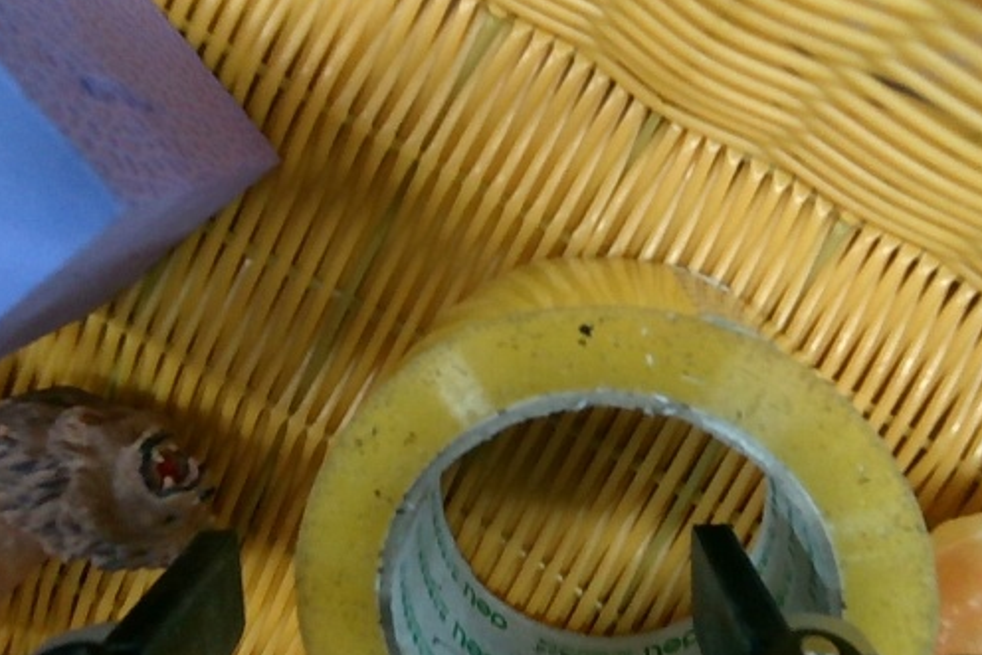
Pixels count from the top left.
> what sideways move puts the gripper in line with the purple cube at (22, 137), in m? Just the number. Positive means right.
-0.063
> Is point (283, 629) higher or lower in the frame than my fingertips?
lower
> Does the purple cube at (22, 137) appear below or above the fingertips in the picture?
above
